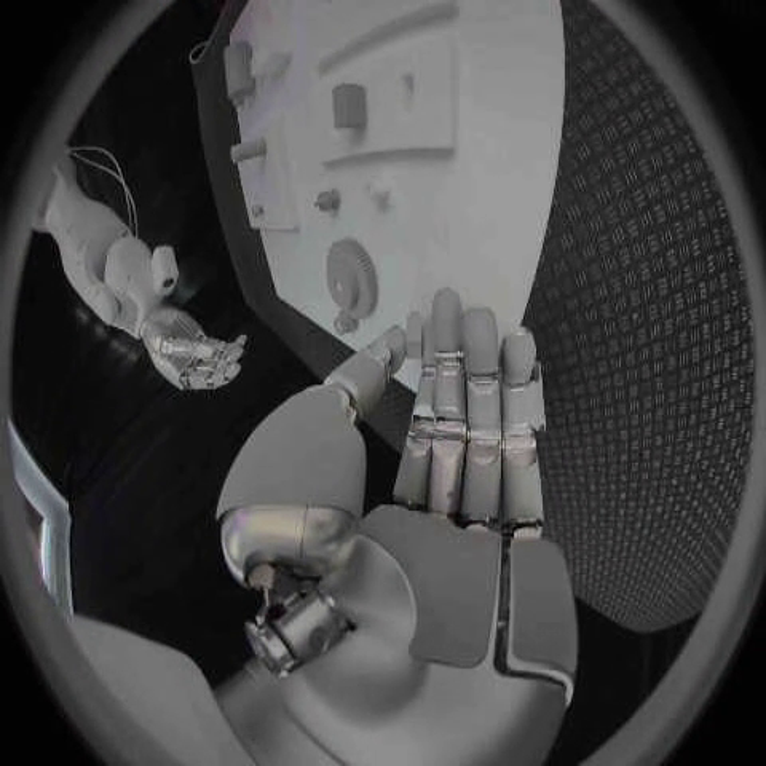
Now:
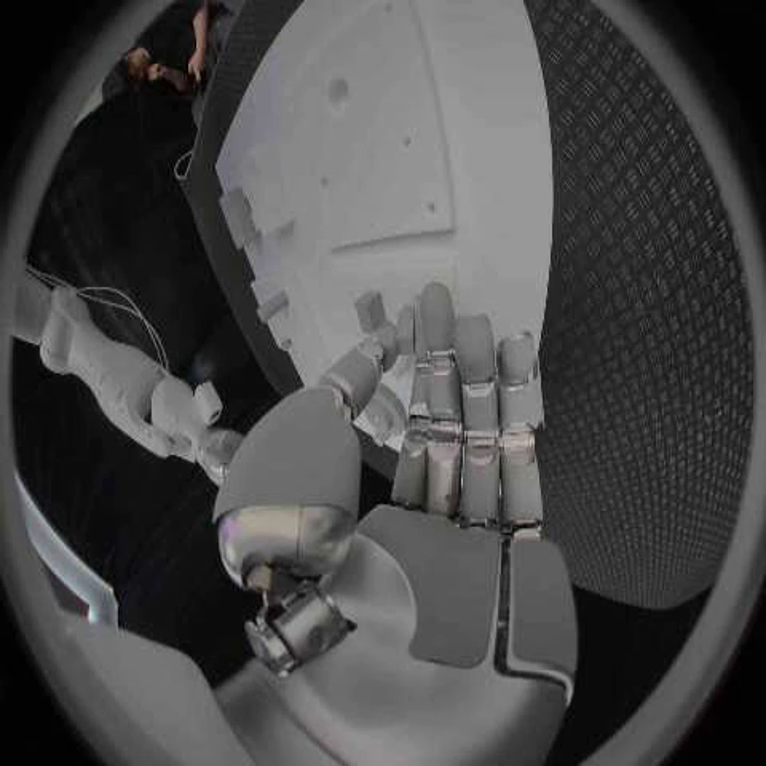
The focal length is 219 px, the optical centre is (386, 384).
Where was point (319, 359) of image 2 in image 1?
[288, 229]
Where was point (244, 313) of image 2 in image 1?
[225, 194]
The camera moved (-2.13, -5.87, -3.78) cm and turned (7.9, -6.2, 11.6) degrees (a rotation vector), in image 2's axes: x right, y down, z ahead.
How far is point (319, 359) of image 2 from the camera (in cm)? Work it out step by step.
In image 1: (288, 229)
Lens distortion: too large to triangulate
Depth: about 26.4 cm
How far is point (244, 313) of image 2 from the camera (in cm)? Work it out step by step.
In image 1: (225, 194)
Lens distortion: too large to triangulate
Depth: about 36.9 cm
